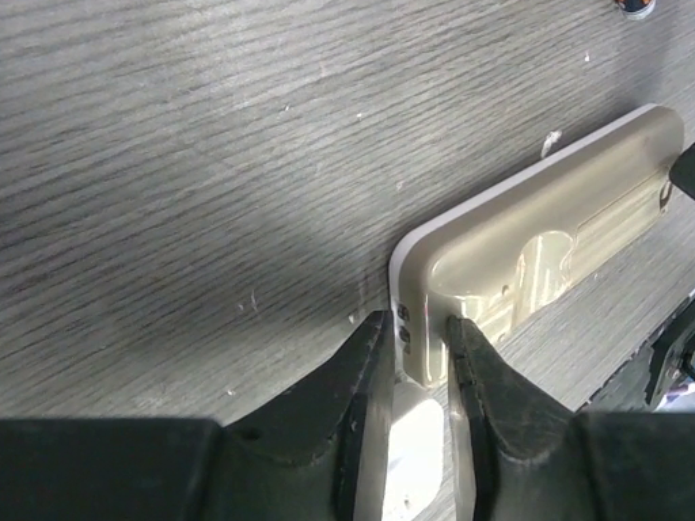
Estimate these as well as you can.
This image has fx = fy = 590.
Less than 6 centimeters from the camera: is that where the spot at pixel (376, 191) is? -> no
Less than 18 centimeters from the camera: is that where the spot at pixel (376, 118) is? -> yes
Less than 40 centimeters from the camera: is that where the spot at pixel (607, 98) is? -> yes
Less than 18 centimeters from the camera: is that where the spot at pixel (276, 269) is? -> yes
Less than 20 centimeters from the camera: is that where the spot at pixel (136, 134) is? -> yes
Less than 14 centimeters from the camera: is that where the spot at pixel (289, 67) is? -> yes
